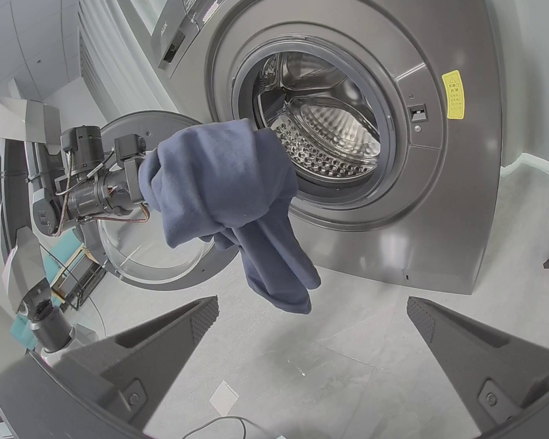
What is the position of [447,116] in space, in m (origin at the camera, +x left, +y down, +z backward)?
(-0.189, -0.112, -0.158)

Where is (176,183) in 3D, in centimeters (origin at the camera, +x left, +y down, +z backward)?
(8.7, -3.0, -17.3)

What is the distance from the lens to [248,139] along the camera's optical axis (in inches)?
7.09

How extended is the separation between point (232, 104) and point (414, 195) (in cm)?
36.6

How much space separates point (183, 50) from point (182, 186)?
35.5 centimetres

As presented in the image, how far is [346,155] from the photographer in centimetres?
59.9

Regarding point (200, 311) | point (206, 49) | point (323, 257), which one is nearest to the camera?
point (200, 311)

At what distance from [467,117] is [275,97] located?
544 millimetres

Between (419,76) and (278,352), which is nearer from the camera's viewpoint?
(419,76)

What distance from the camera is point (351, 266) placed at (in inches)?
21.37

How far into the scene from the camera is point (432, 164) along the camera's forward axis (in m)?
0.212

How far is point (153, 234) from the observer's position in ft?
1.567

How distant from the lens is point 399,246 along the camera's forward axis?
0.367 metres

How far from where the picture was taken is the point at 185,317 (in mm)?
80

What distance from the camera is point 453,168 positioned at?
0.194 m

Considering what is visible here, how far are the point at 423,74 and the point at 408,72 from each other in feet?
0.059

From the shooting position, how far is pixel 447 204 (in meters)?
0.235

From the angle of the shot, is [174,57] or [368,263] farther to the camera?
[368,263]

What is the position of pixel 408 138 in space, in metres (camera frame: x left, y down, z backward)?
(-0.169, -0.102, -0.212)

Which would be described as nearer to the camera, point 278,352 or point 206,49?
point 206,49

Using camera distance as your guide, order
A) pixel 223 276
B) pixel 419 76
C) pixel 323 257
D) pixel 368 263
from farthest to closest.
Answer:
pixel 223 276, pixel 323 257, pixel 368 263, pixel 419 76

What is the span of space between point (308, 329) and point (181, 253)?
0.402 metres

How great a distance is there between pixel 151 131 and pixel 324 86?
1.505 ft
